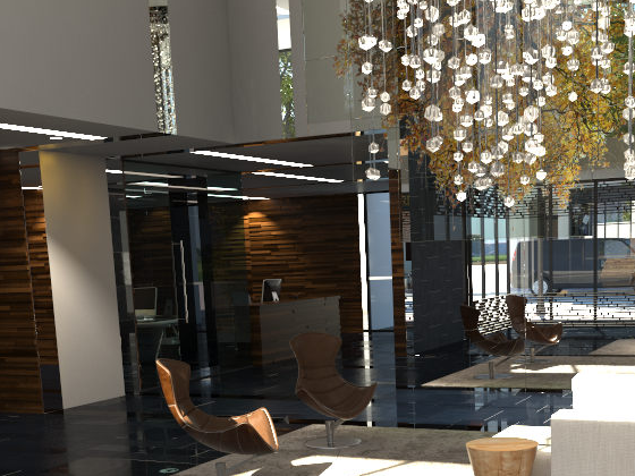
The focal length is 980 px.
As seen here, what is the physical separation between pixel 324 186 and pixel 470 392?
28.8 ft

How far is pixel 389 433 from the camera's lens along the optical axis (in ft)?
27.6

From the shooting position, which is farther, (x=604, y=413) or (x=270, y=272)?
(x=270, y=272)

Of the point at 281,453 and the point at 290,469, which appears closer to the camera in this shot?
the point at 290,469

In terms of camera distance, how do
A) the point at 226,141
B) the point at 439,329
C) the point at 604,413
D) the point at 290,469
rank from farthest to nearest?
the point at 226,141, the point at 439,329, the point at 290,469, the point at 604,413

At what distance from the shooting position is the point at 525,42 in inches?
339

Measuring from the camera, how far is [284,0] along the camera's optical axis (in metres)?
10.8

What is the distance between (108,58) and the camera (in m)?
9.29

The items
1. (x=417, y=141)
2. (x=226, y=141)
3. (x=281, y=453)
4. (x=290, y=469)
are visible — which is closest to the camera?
(x=290, y=469)

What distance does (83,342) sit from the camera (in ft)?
37.0

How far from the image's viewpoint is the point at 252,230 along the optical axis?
2124cm

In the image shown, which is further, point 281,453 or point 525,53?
point 281,453

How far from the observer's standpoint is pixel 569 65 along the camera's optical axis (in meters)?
3.34

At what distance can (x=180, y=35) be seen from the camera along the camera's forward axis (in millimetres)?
10297

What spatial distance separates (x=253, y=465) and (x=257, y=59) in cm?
505

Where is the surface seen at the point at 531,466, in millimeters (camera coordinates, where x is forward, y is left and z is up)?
(5055, -1140, -1204)

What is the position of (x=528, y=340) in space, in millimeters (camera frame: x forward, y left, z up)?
(9492, -2070, -993)

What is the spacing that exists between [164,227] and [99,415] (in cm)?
320

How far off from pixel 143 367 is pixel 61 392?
1.36 m

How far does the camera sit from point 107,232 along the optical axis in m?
11.8

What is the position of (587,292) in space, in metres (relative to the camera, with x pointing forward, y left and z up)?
(9.23, -2.56, -0.51)

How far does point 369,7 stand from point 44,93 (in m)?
5.59

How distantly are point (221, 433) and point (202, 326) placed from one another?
7.22 meters
